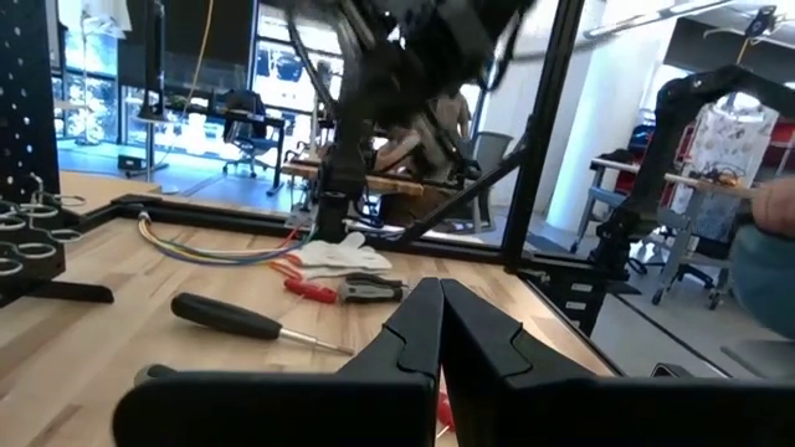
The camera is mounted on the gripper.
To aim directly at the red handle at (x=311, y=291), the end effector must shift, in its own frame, down.
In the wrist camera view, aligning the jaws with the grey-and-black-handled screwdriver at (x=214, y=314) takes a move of 206 mm left and 170 mm down.
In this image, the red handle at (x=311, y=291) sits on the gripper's left.
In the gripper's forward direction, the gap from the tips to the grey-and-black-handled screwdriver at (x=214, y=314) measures 265 mm.
